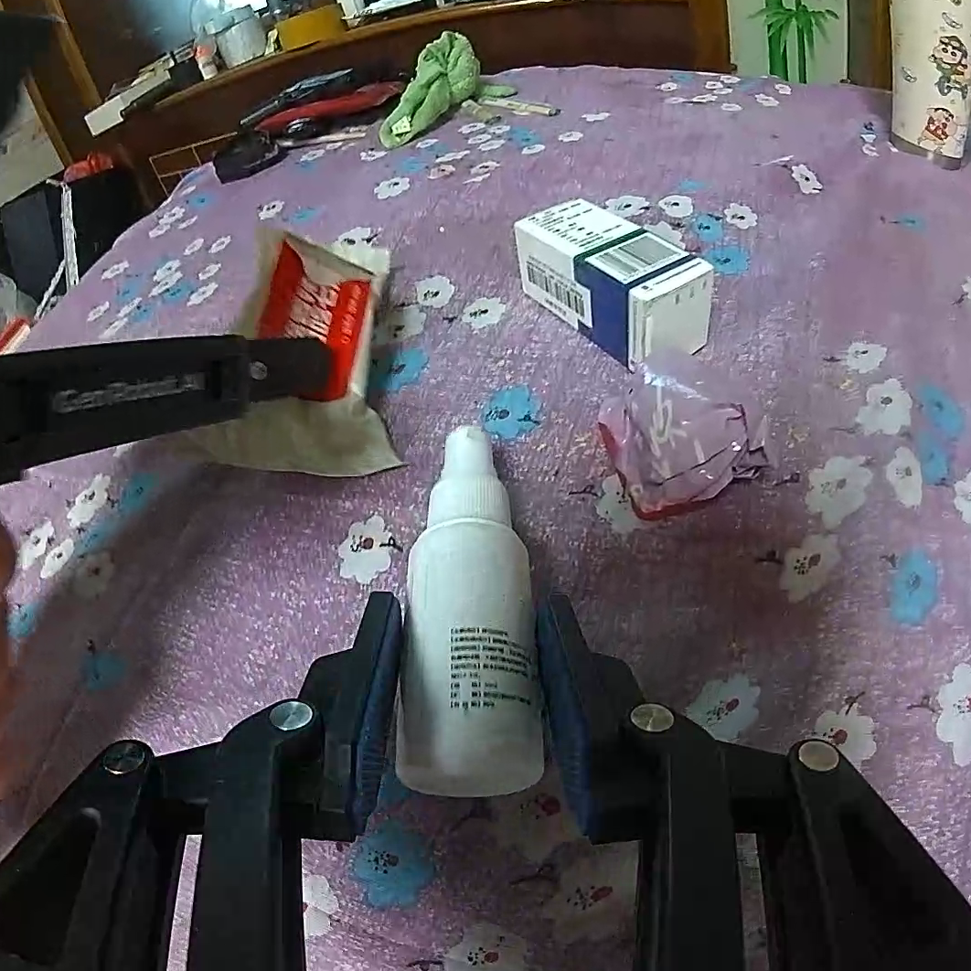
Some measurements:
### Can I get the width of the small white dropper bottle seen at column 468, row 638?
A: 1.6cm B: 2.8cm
B: 2.8cm

